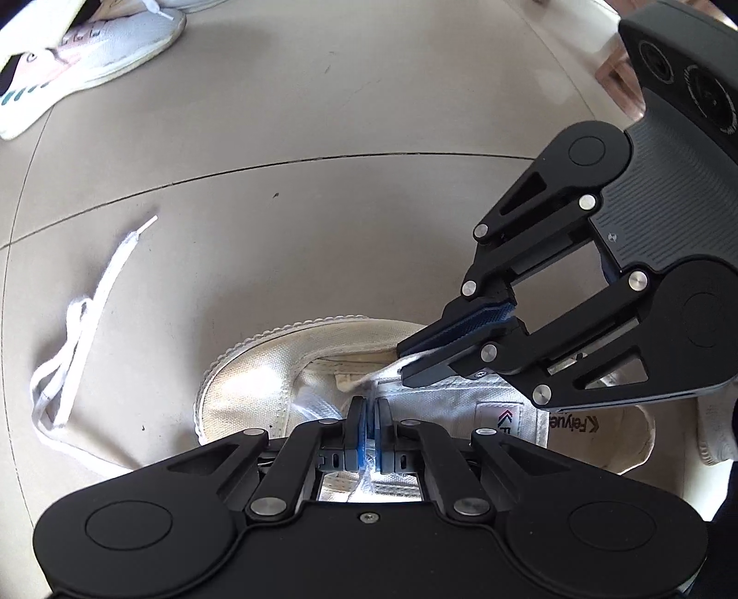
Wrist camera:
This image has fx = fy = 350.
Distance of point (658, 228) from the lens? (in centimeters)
About 8.1 centimeters.

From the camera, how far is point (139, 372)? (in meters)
About 0.170 meters.

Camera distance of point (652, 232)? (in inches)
About 3.2 inches.

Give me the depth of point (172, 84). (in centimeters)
About 21.2 centimeters.

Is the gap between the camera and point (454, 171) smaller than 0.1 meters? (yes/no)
No.

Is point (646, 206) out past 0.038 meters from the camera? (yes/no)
Yes.

